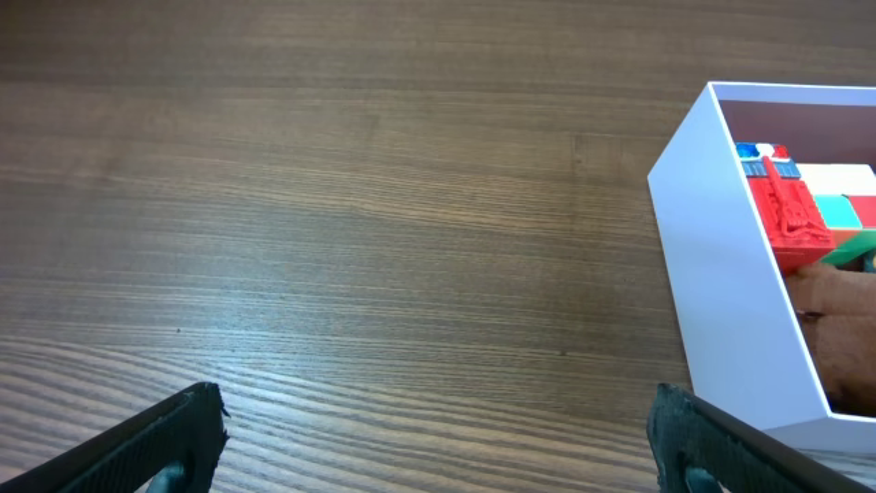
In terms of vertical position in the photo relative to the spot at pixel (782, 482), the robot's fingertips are further up.
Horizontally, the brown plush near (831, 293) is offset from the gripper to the right.
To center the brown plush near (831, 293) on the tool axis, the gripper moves 8.1 inches to the right and 2.0 inches down.
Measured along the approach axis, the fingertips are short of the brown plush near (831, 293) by 5.0 inches.
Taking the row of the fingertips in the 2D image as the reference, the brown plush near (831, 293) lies above it.
